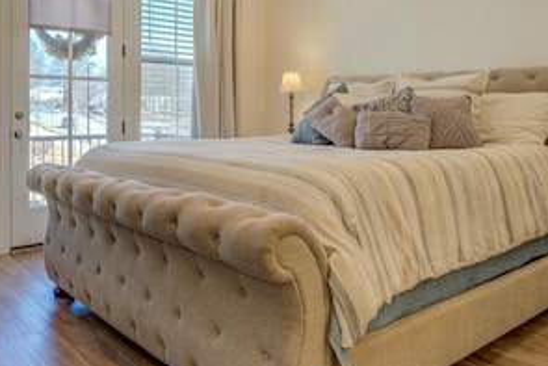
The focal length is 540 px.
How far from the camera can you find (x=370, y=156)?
2.25 meters

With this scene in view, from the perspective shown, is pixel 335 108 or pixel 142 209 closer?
pixel 142 209

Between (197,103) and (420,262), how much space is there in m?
3.27

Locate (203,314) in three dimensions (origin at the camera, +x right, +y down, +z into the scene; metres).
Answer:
(-0.24, 0.44, 1.88)

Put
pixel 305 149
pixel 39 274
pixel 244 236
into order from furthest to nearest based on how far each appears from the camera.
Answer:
pixel 39 274 → pixel 305 149 → pixel 244 236

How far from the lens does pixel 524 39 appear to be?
3.49 m

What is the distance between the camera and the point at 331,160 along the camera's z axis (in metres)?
2.08

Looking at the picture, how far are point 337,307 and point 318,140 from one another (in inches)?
64.8

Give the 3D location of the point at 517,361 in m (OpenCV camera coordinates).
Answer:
(1.03, 0.74, 2.44)

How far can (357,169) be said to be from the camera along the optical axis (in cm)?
193

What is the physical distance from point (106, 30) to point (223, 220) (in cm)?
321

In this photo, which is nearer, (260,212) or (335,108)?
(260,212)

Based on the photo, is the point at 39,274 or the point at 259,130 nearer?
the point at 39,274

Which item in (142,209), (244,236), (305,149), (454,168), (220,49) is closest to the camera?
(244,236)

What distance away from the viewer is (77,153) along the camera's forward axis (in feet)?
13.9

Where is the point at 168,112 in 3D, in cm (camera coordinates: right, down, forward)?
(-96, -65, 476)

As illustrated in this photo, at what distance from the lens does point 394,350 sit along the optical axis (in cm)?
187

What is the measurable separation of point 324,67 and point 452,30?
1282 mm

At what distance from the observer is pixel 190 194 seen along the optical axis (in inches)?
75.6

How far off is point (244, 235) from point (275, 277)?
0.46ft

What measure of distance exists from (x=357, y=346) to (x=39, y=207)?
3138mm

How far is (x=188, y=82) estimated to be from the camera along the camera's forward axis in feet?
16.1

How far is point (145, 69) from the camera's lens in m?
4.57
